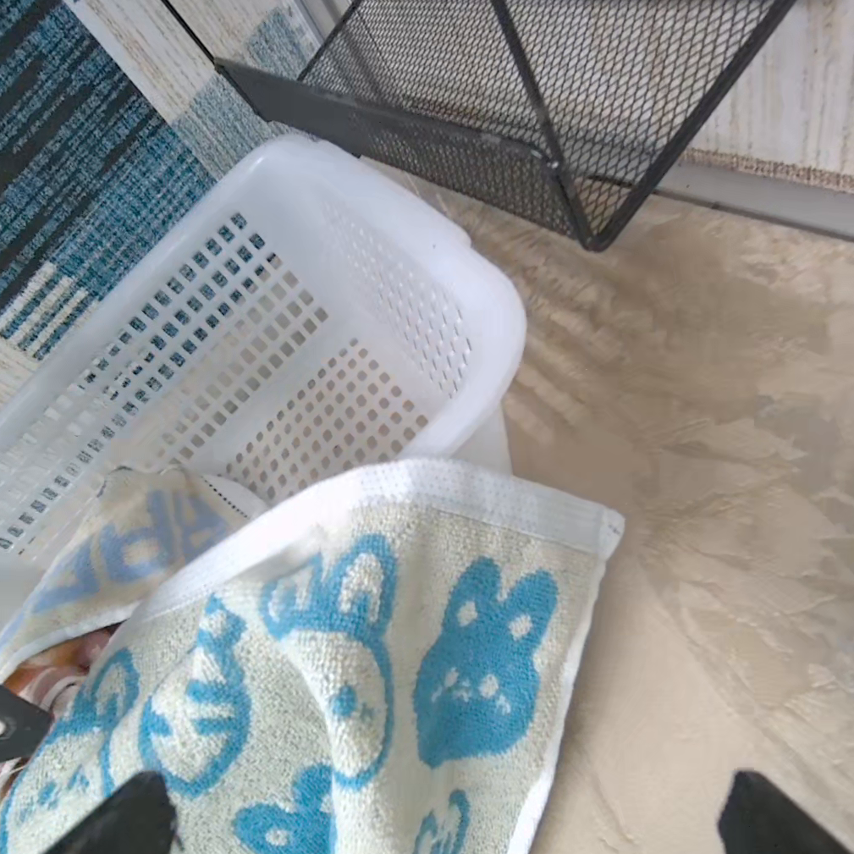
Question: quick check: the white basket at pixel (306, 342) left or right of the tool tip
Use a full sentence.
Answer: To reach the white basket at pixel (306, 342), the hand has to go left.

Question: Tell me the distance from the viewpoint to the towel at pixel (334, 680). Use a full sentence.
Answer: The towel at pixel (334, 680) has a depth from the camera of 15.4 cm.

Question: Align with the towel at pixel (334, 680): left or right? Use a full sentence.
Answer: In the photo, the towel at pixel (334, 680) is found to the left of the gripper.

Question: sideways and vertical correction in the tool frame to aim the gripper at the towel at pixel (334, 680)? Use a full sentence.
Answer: To line the gripper up with the towel at pixel (334, 680) in its own frame, it should move 2.9 cm to the left and 2.6 cm down.

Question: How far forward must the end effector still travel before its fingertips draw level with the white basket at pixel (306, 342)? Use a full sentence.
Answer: Ignoring sideways offset, the white basket at pixel (306, 342) is ahead of the fingertips along the gripper's pointing direction by 32.0 cm.

